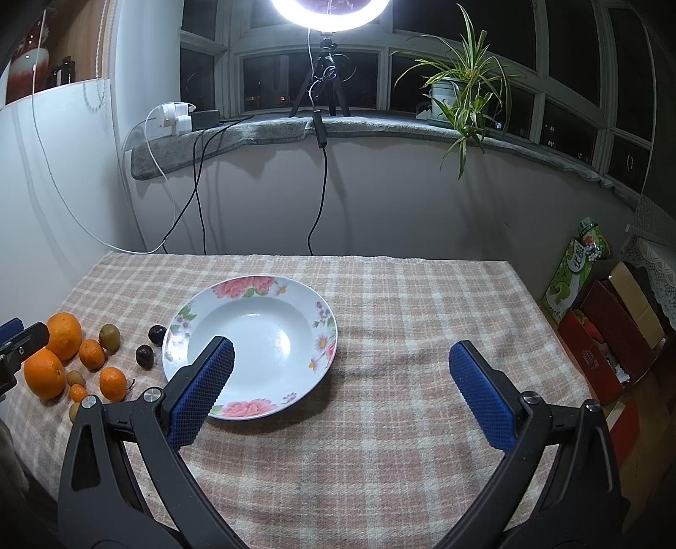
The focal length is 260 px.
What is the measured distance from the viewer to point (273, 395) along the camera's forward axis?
19.3 centimetres

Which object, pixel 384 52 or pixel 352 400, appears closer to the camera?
pixel 352 400

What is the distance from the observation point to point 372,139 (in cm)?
42.9

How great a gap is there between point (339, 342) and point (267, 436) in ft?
0.407

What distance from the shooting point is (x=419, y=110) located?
0.968m

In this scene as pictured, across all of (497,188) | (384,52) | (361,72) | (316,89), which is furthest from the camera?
(361,72)

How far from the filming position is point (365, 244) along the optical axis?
561mm

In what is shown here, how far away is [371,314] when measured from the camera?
11.91 inches

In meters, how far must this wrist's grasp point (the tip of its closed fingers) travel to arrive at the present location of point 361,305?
0.187

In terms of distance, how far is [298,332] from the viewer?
0.859 feet

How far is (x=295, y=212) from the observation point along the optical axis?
0.517m

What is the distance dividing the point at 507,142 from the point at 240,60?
3.804 ft

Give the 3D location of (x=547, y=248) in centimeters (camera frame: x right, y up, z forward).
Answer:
(58.1, 5.1, 55.6)

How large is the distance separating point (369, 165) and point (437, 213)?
0.582 ft

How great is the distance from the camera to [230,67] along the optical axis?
0.853 metres

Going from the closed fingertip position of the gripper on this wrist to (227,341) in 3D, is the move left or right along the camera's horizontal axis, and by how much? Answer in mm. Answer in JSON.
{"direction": "left", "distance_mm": 49}

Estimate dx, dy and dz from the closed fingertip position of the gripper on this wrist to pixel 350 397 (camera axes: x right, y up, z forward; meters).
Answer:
(0.008, -0.081, 0.085)

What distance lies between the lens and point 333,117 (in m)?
0.434

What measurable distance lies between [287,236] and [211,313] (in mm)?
305

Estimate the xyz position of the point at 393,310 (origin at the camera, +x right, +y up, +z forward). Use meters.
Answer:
(0.066, -0.053, 0.308)

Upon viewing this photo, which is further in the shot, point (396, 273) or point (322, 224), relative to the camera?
point (322, 224)

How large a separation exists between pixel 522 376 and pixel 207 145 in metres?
0.608

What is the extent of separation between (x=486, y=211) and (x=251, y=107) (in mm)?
1129

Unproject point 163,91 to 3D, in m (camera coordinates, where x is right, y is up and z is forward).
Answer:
(-0.512, 0.511, 0.493)

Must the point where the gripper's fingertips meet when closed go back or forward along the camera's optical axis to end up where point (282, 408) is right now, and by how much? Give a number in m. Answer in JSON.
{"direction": "forward", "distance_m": 0.044}

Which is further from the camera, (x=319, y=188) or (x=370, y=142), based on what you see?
(x=319, y=188)

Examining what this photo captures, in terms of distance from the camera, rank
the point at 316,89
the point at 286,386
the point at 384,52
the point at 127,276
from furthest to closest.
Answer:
the point at 384,52, the point at 316,89, the point at 127,276, the point at 286,386
